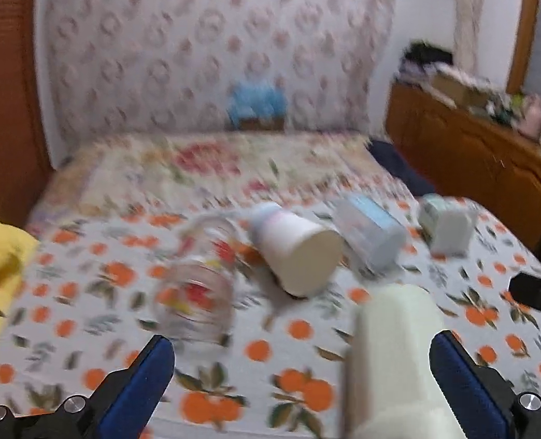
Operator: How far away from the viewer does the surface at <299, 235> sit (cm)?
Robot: 26.4cm
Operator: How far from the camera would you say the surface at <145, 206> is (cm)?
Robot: 86.9cm
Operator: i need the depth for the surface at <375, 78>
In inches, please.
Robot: 82.7in
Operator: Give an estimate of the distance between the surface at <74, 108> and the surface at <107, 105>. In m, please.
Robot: 0.249m
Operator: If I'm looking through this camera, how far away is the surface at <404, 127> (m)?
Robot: 2.073m
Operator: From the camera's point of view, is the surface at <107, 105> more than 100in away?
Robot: No
